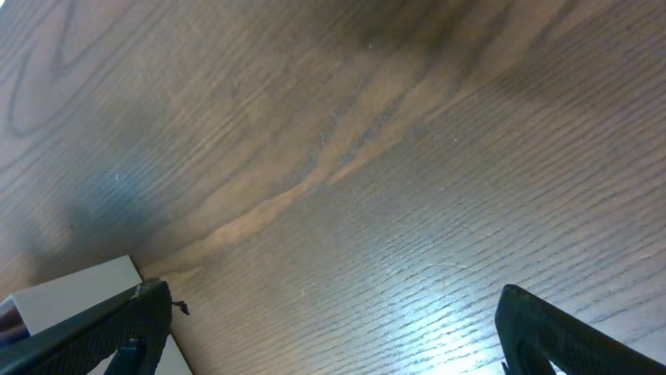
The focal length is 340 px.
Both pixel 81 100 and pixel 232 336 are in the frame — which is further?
pixel 81 100

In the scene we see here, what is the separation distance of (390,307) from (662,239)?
0.153 meters

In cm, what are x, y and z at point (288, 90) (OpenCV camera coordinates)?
(-2.9, -6.8, 24.1)

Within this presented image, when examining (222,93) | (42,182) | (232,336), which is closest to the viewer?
(222,93)

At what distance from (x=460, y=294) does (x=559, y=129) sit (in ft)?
0.369

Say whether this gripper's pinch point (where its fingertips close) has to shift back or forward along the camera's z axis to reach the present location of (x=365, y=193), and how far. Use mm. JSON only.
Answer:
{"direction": "forward", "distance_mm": 134}

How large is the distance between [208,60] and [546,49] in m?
0.230

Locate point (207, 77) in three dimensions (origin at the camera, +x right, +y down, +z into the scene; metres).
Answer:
(-0.097, -0.086, 0.266)

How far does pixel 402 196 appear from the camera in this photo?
22.0 cm

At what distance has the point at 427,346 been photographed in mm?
225

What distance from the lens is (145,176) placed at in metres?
0.304

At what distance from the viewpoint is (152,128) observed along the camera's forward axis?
29.4 centimetres

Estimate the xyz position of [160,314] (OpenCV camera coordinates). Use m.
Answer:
(-0.046, 0.035, 0.091)

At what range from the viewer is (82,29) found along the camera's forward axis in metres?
0.313

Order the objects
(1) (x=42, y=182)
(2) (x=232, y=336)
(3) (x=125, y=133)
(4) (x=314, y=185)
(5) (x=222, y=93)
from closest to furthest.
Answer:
(4) (x=314, y=185) → (5) (x=222, y=93) → (2) (x=232, y=336) → (3) (x=125, y=133) → (1) (x=42, y=182)

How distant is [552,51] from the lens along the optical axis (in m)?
0.181

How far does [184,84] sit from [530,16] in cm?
24.7

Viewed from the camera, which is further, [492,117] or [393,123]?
[393,123]

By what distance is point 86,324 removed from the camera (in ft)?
0.229

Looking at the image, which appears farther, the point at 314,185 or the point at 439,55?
the point at 314,185

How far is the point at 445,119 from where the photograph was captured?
0.205 metres

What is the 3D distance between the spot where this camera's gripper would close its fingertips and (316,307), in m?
0.168

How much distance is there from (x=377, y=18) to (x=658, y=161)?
17.1 centimetres

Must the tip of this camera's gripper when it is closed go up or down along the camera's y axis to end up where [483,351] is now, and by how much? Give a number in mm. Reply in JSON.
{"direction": "down", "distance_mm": 70}

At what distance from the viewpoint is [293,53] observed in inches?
9.31

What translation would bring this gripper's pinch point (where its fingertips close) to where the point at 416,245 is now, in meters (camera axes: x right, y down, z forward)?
(0.057, 0.004, 0.125)
